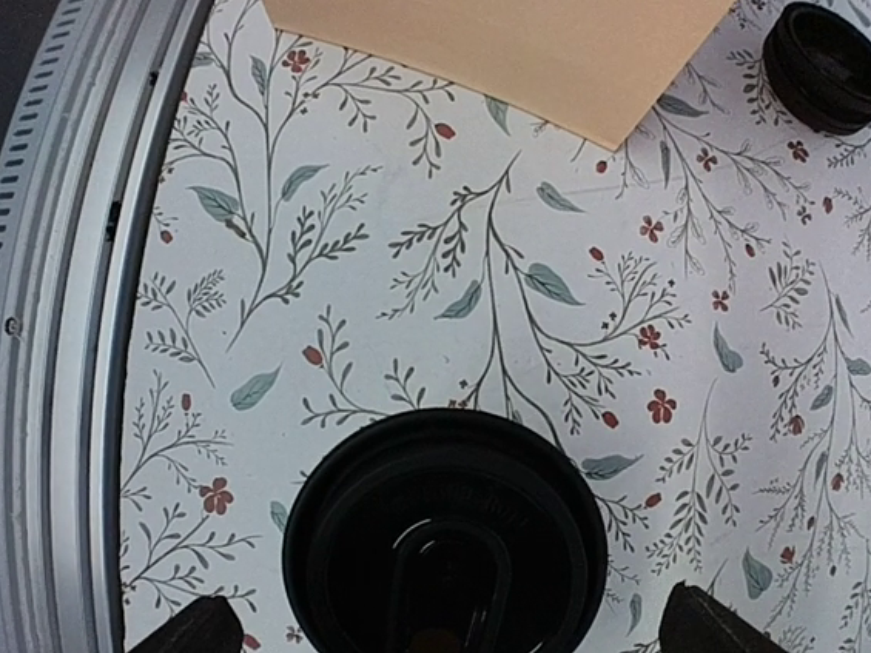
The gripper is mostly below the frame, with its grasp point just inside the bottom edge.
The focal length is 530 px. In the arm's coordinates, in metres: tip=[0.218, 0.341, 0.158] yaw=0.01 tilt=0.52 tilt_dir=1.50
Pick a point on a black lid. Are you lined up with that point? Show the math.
Black lid: at (446, 559)
Spot straight below the gripper: (441, 580)
Gap right in the picture ≈ 0.001 m
Gap up in the picture ≈ 0.005 m
Picture right, in the arm's axes = (cos(yaw), sin(yaw)) = (cos(0.01), sin(0.01)) = (1.000, 0.010)
Picture up, in the arm's axes = (-sin(yaw), cos(yaw)) = (-0.010, 1.000)
Move = gap right × picture right + gap up × picture up = 0.001 × (1.000, 0.010) + 0.005 × (-0.010, 1.000) = (0.001, 0.005) m
Goal = tip + move = (0.218, 0.341) + (0.001, 0.005) = (0.219, 0.346) m
Distance to move = √(0.001² + 0.005²) = 0.005 m
Lined up (within 0.02 m)? 0.005 < 0.02, so yes
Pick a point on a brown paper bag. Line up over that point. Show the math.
Brown paper bag: at (583, 62)
Spot straight below the gripper: (441, 580)
Gap right in the picture ≈ 0.069 m
Gap up in the picture ≈ 0.187 m
Picture right, in the arm's axes = (cos(yaw), sin(yaw)) = (cos(0.01), sin(0.01)) = (1.000, 0.010)
Picture up, in the arm's axes = (-sin(yaw), cos(yaw)) = (-0.010, 1.000)
Move = gap right × picture right + gap up × picture up = 0.069 × (1.000, 0.010) + 0.187 × (-0.010, 1.000) = (0.067, 0.188) m
Goal = tip + move = (0.218, 0.341) + (0.067, 0.188) = (0.285, 0.529) m
Distance to move = √(0.067² + 0.188²) = 0.200 m
Lined up before the move (within 0.02 m)? 0.200 ≥ 0.02, so no
